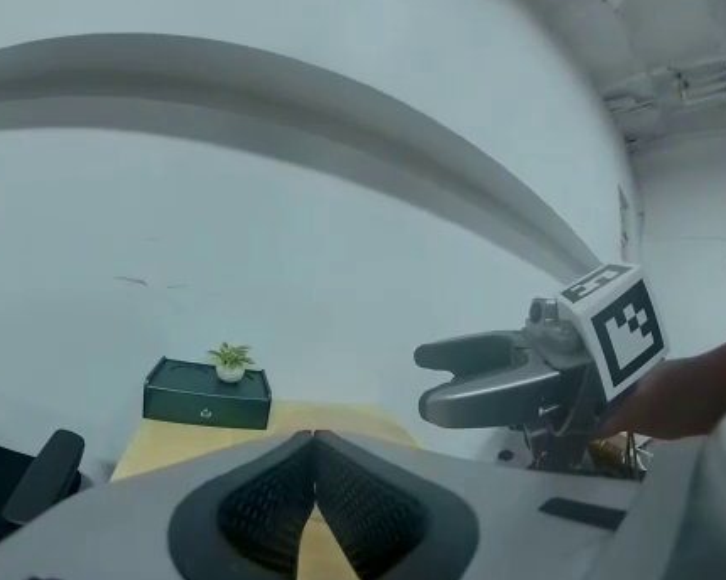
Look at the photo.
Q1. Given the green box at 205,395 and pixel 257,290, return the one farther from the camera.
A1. pixel 257,290

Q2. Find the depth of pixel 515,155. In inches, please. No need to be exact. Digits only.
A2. 29

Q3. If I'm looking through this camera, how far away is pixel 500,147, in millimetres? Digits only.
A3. 707

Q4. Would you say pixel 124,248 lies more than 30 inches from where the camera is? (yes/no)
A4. No.

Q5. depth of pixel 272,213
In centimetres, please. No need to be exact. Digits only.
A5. 56

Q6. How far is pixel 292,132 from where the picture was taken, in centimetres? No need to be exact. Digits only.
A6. 57

